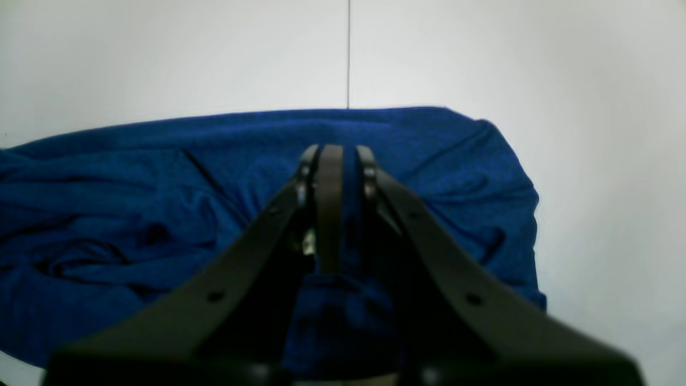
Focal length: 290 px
Question: depth from camera for the spot at (650,296)
[a] 9.1 cm [b] 4.9 cm [c] 17.1 cm [d] 2.6 cm
Answer: [c] 17.1 cm

Question: Can you tell how far the spot at (566,109) is from the camera?
[a] 173.8 cm [b] 82.6 cm [c] 39.2 cm [d] 18.6 cm
Answer: [d] 18.6 cm

Question: Distance between the rumpled fabric at (161,214) and the spot at (608,316) please
[a] 27.2 cm [b] 59.2 cm [c] 40.1 cm [d] 87.3 cm
Answer: [a] 27.2 cm

Question: does the spot at (128,42) exceed 50 cm in distance from the camera
[a] Yes [b] No
Answer: [b] No

Question: Estimate the camera's range to the rumpled fabric at (161,214).
[a] 17.2 cm [b] 5.4 cm [c] 9.6 cm
Answer: [a] 17.2 cm

